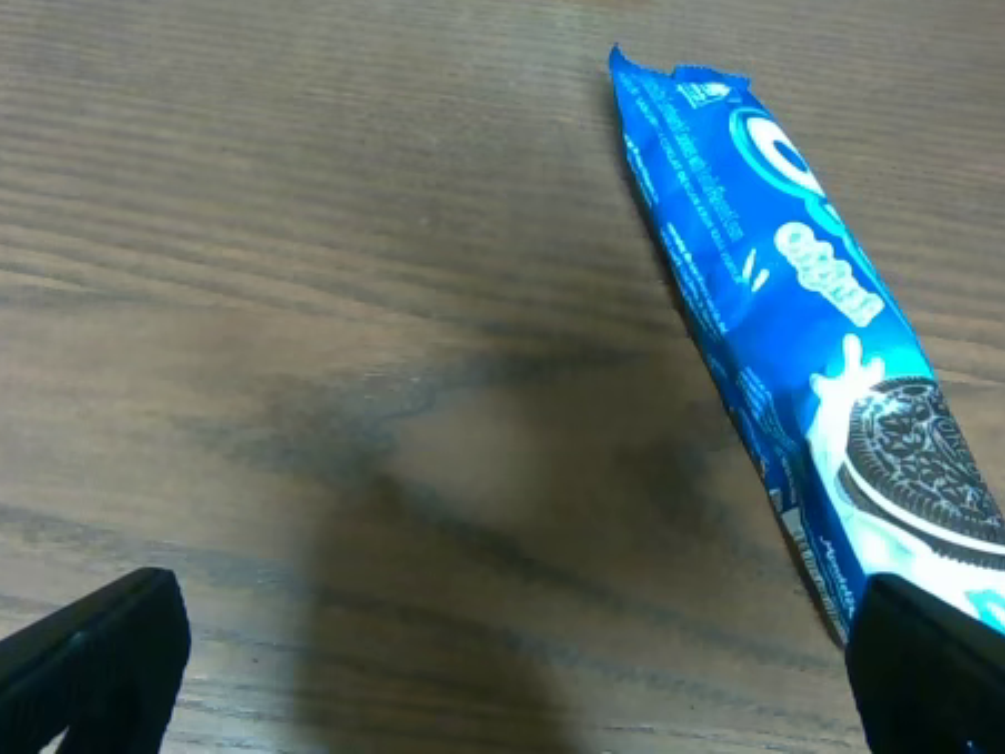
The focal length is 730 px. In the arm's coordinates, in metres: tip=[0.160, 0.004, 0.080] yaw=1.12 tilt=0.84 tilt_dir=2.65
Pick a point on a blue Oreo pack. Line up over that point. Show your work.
Blue Oreo pack: pixel (826, 379)
Going straight down, the gripper lands at: (490, 627)
Offset right in the image ~ 0.076 m
Offset up in the image ~ 0.054 m
Image right, in the arm's axes = (cos(yaw), sin(yaw)) = (cos(1.12), sin(1.12)) = (0.436, 0.900)
Image up, in the arm's axes = (-sin(yaw), cos(yaw)) = (-0.900, 0.436)
Move = offset right * image right + offset up * image up = 0.076 * (0.436, 0.900) + 0.054 * (-0.900, 0.436) = (-0.015, 0.092) m
Target = tip + move = (0.160, 0.004) + (-0.015, 0.092) = (0.145, 0.096) m
Distance to move = sqrt((-0.015)**2 + 0.092**2) = 0.093 m
Lined up to begin with (within 0.02 m)? 0.093 >= 0.02, so no
